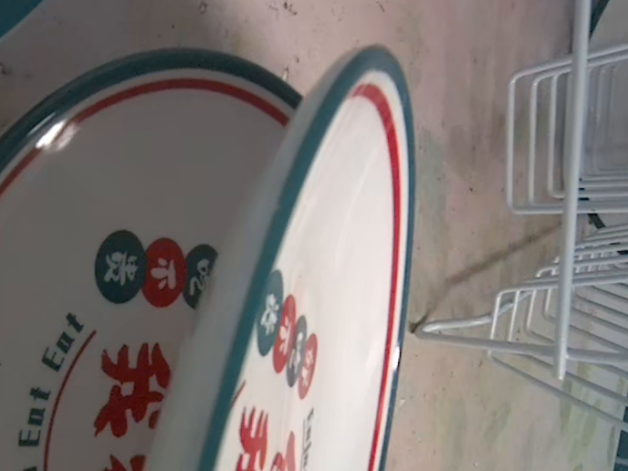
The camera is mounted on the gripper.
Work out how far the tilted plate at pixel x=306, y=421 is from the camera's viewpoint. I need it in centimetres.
17.0
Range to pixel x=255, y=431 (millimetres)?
132
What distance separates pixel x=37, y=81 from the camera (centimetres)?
14.5
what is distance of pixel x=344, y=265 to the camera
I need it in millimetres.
177
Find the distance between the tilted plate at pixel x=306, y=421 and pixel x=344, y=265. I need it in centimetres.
4.0
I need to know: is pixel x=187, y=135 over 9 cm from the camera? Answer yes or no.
yes
